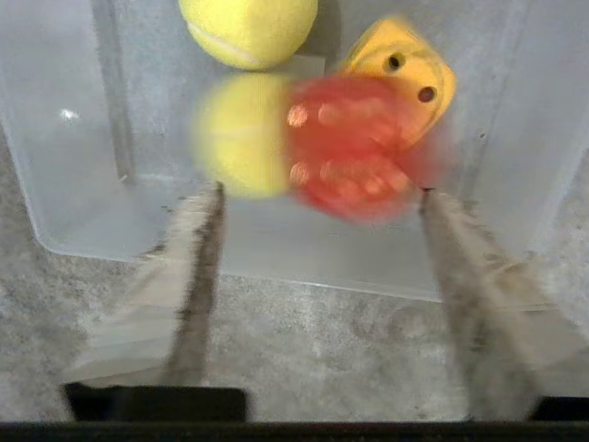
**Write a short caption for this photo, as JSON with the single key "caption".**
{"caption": "A gripper reaching into a clear plastic container of colourful objects"}

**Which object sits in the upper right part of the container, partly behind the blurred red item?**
It is a yellow-orange die with dark spots.

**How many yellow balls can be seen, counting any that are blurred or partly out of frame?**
Two

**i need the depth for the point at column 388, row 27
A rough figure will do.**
~177 mm

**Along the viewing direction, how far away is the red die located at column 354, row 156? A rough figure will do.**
~183 mm

